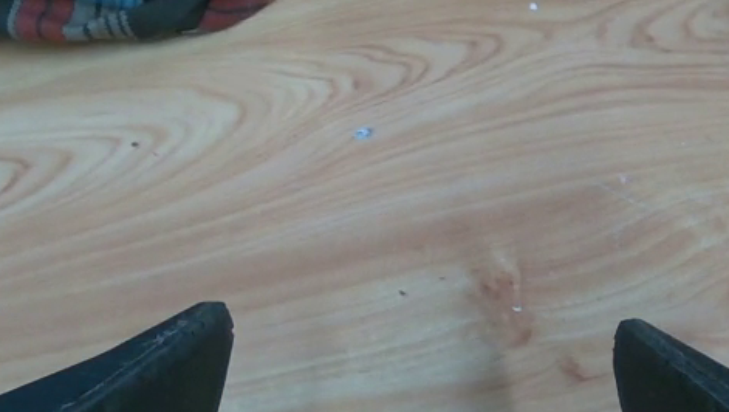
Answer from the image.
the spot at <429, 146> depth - 24.1cm
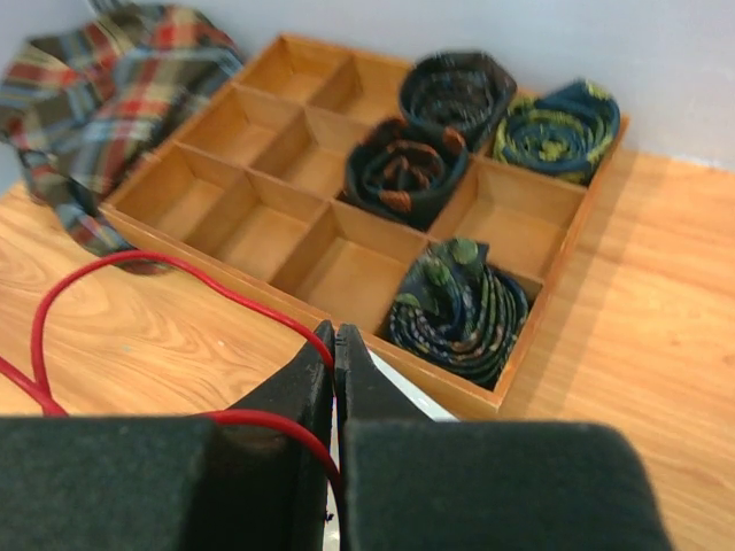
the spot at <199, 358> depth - 38.3cm
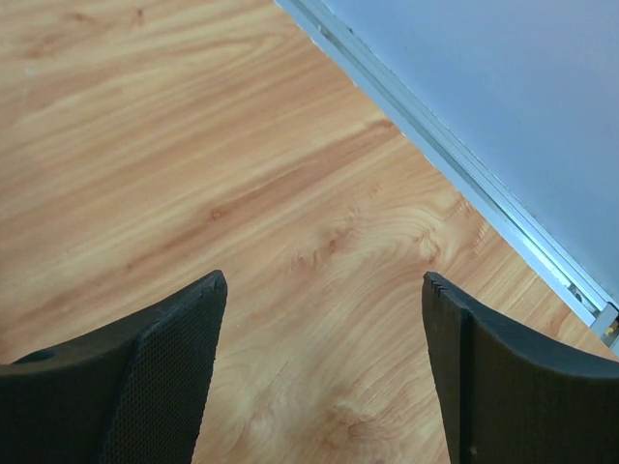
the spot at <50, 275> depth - 22.1cm
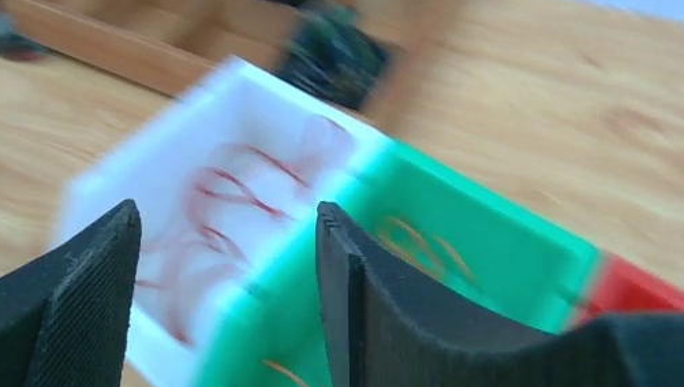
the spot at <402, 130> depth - 46.1cm
